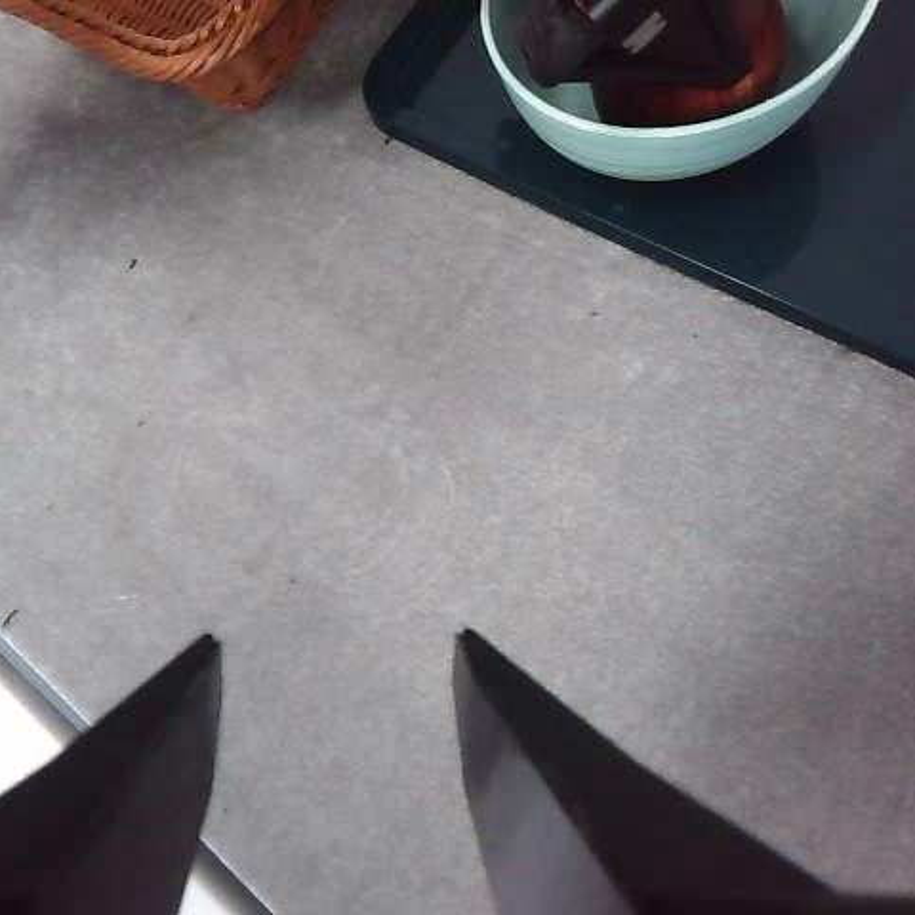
1. Looking from the gripper camera, is the dark tray @ x=811, y=229 or the bowl @ x=637, y=151 the one closer to the fingertips?
(A) the dark tray (B) the bowl
B
2. Compared to the basket @ x=227, y=48, does the bowl @ x=637, y=151 lie to the left or the right in this wrist-camera image?
(A) left (B) right
B
3. Image question: is the dark tray @ x=811, y=229 up or down from the basket @ x=227, y=48?
(A) down (B) up
A
